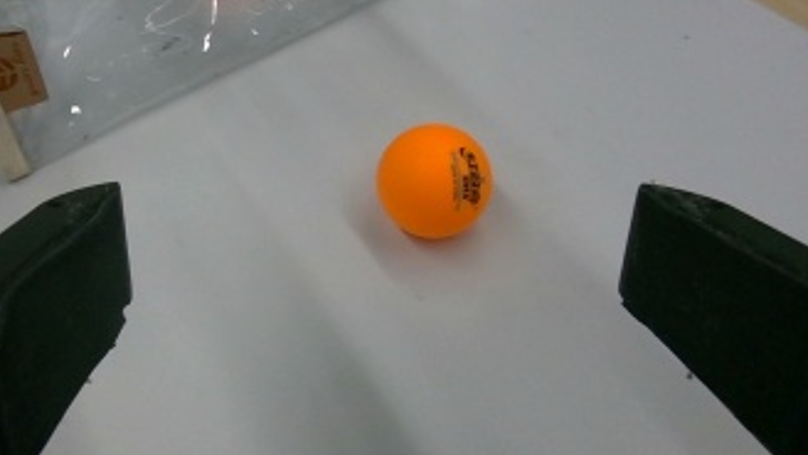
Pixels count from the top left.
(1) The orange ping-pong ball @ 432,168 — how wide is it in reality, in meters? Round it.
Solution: 0.04 m
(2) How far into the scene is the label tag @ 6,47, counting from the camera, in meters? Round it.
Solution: 0.20 m
